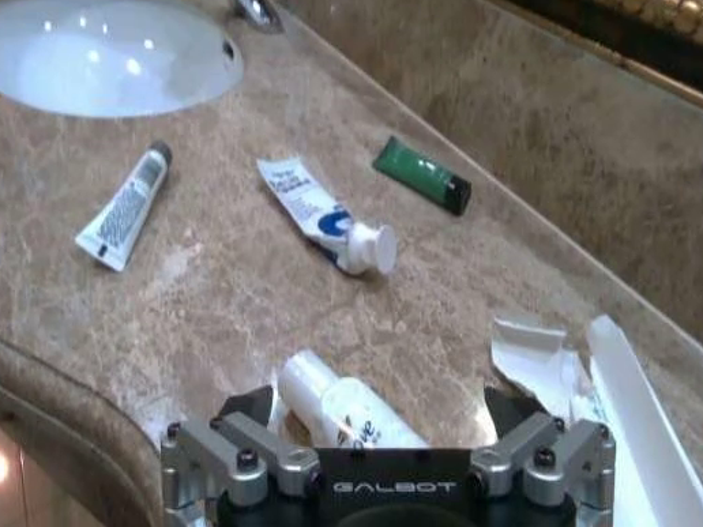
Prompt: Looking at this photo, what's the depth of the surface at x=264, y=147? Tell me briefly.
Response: Around 46 centimetres.

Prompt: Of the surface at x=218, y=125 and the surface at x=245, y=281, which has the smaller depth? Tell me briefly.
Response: The surface at x=245, y=281 is nearer the lens.

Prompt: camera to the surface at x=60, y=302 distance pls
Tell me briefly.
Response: Approximately 30 centimetres.

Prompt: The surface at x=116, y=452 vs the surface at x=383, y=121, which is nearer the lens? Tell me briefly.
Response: Should be the surface at x=116, y=452.

